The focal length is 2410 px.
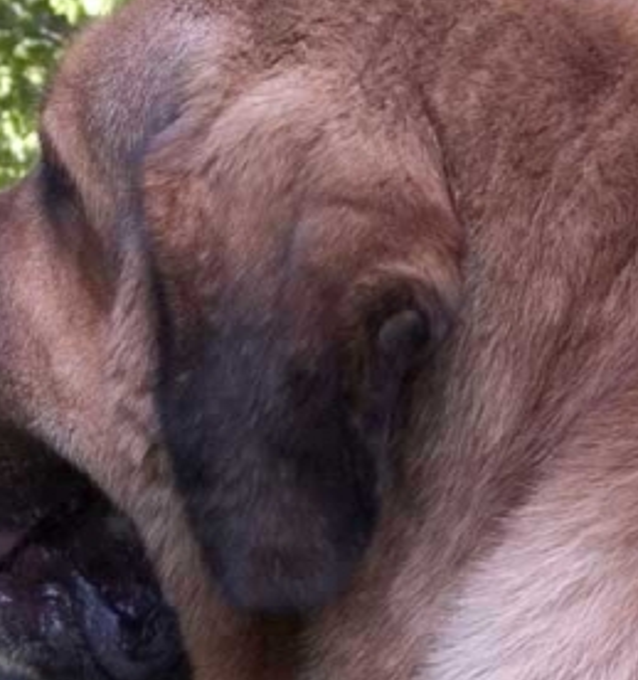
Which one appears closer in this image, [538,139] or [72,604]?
[538,139]

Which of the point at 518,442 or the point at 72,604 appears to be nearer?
the point at 518,442

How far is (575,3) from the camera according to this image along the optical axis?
226cm

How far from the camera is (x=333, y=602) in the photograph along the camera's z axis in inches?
81.8

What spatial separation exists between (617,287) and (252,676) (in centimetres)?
50

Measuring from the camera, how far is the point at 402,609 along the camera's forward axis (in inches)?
80.6

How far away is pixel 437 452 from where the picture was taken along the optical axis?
206 centimetres

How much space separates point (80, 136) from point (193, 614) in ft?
1.59

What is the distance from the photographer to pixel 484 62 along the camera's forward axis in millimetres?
2167

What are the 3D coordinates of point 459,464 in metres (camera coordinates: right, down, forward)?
(0.12, 0.11, 2.05)

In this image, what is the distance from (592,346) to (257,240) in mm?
300

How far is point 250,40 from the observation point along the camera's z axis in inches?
88.3

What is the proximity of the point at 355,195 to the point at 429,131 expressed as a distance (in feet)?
0.37

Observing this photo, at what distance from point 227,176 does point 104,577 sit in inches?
22.9

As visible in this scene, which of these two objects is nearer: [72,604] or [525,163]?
[525,163]

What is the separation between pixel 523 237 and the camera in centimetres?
207

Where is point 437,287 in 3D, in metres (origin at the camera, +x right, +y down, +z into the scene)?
(0.10, -0.04, 2.01)

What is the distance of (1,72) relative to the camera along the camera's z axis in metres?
13.5

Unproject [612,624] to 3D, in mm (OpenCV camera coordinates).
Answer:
(231, 224, 1883)

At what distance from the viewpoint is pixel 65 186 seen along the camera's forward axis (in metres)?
2.39

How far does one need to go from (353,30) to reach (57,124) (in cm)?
38
